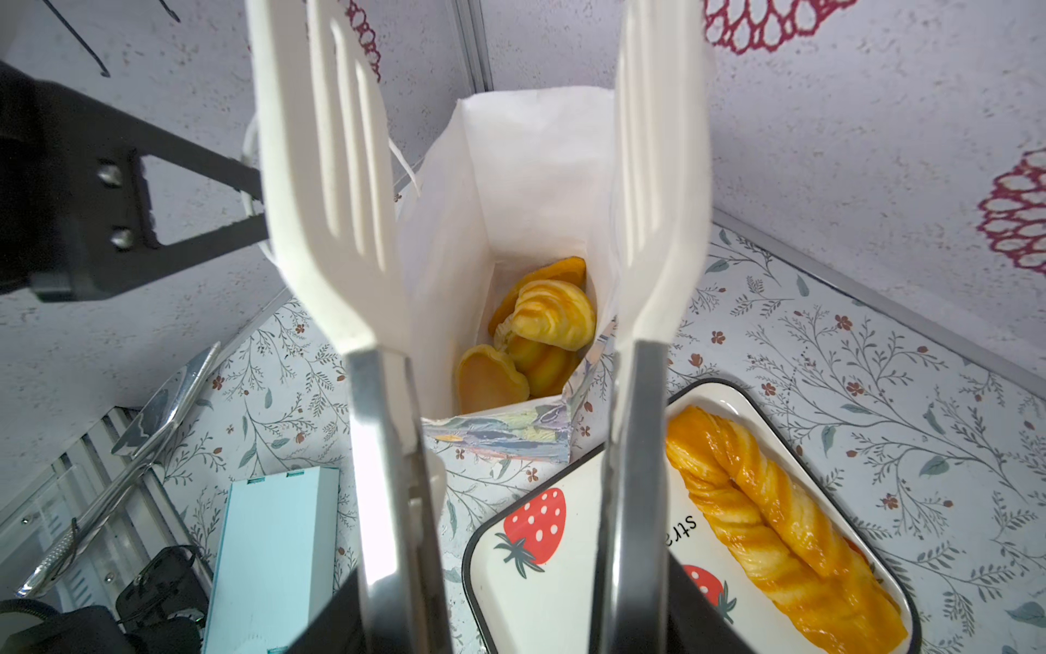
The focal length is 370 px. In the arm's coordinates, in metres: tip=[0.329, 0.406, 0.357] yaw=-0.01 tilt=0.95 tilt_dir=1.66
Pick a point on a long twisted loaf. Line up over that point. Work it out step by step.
Long twisted loaf: pixel (776, 521)
Where the gripper would land: (558, 519)
Gap right in the image ≈ 0.204 m
Gap up in the image ≈ -0.002 m
Image right, in the arm's axes = (cos(yaw), sin(yaw)) = (cos(-0.01), sin(-0.01)) = (1.000, -0.010)
Image up, in the arm's axes = (-sin(yaw), cos(yaw)) = (0.010, 1.000)
Move = gap right × image right + gap up × image up = 0.204 × (1.000, -0.010) + (-0.002) × (0.010, 1.000) = (0.204, -0.004) m
Goal = tip + move = (0.329, 0.406) + (0.204, -0.004) = (0.533, 0.402) m
Length of the move = √(0.204² + (-0.004)²) = 0.204 m
Lined up before moving (within 0.02 m)? 0.204 ≥ 0.02, so no
